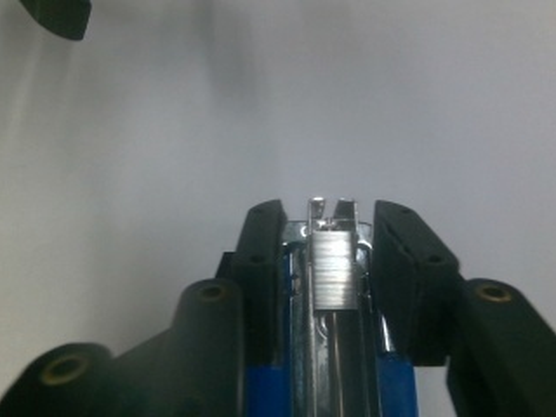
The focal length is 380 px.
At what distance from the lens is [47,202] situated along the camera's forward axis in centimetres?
16.4

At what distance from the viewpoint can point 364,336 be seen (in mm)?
86

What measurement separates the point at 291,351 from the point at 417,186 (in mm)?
105

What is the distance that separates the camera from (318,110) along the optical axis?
185mm

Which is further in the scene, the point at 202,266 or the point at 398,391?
the point at 202,266

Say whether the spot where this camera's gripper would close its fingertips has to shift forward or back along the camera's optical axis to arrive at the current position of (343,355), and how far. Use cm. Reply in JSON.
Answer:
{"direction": "back", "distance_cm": 2.8}

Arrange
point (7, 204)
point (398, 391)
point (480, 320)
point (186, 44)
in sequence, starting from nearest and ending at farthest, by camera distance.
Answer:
point (480, 320), point (398, 391), point (7, 204), point (186, 44)

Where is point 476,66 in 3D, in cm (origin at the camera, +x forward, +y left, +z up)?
(19.7, -10.7, 7.6)

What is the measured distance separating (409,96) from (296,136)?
6.3cm

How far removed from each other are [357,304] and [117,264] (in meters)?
0.10

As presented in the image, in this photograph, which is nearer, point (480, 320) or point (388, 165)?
point (480, 320)

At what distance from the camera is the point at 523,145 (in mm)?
173

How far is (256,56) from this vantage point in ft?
0.67

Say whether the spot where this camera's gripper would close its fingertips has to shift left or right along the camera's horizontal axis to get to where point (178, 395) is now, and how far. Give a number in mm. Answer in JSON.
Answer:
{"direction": "left", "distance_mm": 27}

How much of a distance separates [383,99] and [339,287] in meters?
0.13

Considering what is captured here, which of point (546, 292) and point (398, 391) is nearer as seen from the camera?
point (398, 391)

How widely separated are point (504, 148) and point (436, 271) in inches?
5.32

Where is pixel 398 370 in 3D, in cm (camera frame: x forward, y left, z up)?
(10.9, -3.5, -4.8)

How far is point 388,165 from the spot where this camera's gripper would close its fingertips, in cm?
7.2

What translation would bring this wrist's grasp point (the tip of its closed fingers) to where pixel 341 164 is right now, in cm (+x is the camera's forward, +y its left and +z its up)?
(5.8, -1.5, 2.6)

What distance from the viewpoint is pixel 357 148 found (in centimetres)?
17.4

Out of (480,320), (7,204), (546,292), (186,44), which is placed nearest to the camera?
(480,320)

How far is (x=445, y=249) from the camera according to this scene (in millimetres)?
73

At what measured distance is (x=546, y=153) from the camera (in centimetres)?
17.0

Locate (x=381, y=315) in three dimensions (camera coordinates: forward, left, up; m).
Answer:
(0.086, -0.024, -0.025)

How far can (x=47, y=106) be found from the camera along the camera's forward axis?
19.0 centimetres

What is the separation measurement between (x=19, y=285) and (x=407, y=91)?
192mm
